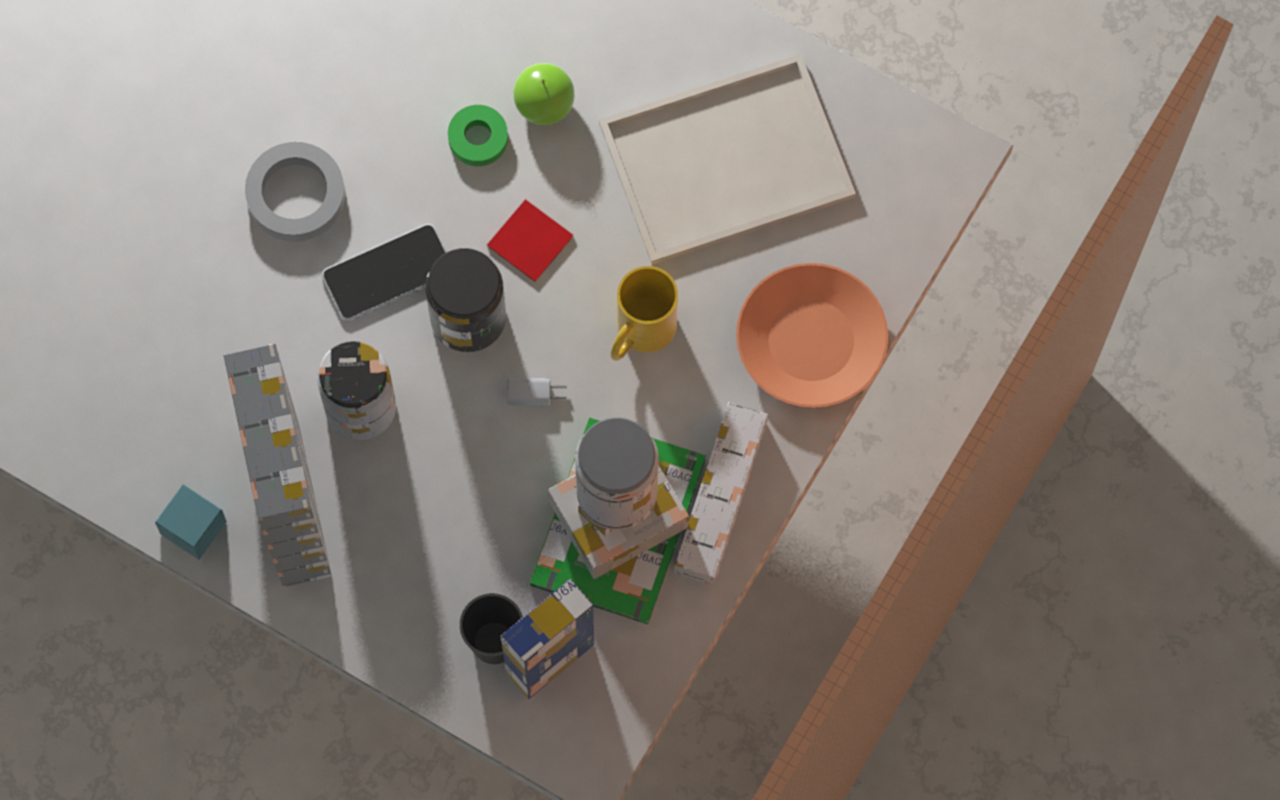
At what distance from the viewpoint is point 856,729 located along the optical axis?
13.372ft

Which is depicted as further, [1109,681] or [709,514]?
[1109,681]

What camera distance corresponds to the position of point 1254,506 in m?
4.765

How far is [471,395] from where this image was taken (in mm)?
4158

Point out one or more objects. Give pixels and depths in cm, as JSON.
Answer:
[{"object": "box", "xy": [548, 639], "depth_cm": 388.4}]

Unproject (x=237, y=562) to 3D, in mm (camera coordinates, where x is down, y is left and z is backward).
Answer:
(182, 452, -4098)

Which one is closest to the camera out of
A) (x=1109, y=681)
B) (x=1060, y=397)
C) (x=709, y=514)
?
(x=709, y=514)

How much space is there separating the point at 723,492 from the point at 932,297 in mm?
851

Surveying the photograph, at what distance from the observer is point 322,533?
408.4 centimetres

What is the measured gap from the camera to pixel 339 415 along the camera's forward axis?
4056 mm

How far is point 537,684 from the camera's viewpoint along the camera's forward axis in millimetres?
4021

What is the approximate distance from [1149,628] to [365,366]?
122.7cm

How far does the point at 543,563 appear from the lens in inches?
160.76

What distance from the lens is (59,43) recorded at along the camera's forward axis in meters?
4.283

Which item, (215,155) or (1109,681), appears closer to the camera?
(215,155)

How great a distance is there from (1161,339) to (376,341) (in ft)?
3.902

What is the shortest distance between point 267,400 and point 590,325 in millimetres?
480

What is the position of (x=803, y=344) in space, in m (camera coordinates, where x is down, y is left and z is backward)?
(-0.063, -0.187, -4.173)
